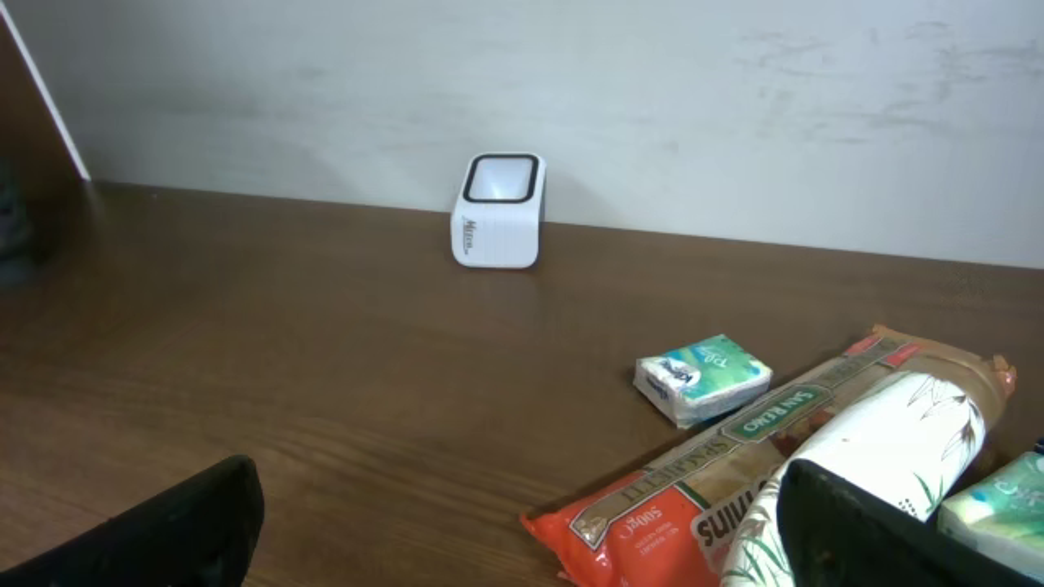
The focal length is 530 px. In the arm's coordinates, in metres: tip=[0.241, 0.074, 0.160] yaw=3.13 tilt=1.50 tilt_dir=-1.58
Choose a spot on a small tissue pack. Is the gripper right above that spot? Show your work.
Small tissue pack: pixel (705, 377)
Spot straight below the gripper: below the picture
Offset right in the picture: about 0.113 m
Offset up in the picture: about 0.207 m
Picture right, in the arm's axes = (cos(yaw), sin(yaw)) = (cos(3.13), sin(3.13)) = (-1.000, 0.012)
Picture up, in the arm's axes = (-sin(yaw), cos(yaw)) = (-0.012, -1.000)
Move = offset right * picture right + offset up * picture up = 0.113 * (-1.000, 0.012) + 0.207 * (-0.012, -1.000) = (-0.115, -0.206) m
Goal = tip + move = (0.241, 0.074) + (-0.115, -0.206) = (0.126, -0.132) m
Distance to move = sqrt((-0.115)^2 + (-0.206)^2) = 0.236 m
Lined up (within 0.02 m)? 0.236 >= 0.02, so no
